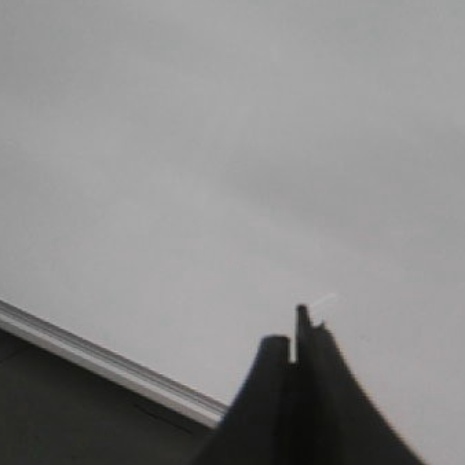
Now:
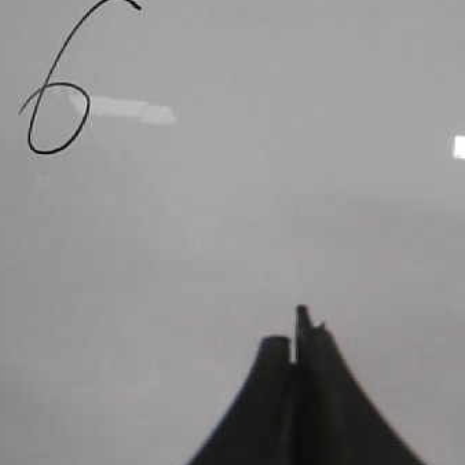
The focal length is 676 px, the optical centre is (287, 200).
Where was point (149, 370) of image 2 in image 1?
[112, 159]
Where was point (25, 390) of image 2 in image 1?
out of view
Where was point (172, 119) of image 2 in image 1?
out of view
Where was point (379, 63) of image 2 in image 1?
out of view
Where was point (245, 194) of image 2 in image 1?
out of view
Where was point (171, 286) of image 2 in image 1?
[144, 69]
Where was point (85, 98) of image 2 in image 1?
out of view
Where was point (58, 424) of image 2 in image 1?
[7, 198]
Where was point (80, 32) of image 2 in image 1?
out of view
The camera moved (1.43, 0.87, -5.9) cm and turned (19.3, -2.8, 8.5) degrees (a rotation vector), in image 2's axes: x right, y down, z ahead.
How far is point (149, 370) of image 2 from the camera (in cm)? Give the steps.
In image 1: (112, 159)
Lens distortion: small
Without the rotation = (112, 159) rotated by (-19.3, 2.8, -8.5) degrees = (153, 415)
Shift in y = 415 − 370 = 45 px
Pixels from centre = 415 − 200 = 215 px
Depth = (focal length × move down − pixels from centre × move ahead) / shift = (676 × 0.87 − 215 × (-5.9)) / 45 = (588.12 − (-1268.5)) / 45 = 1856.62 / 45 = 41.3 cm
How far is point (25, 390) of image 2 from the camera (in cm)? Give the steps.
In image 1: out of view, so can't triangulate
Depth ≈ 43.7 cm
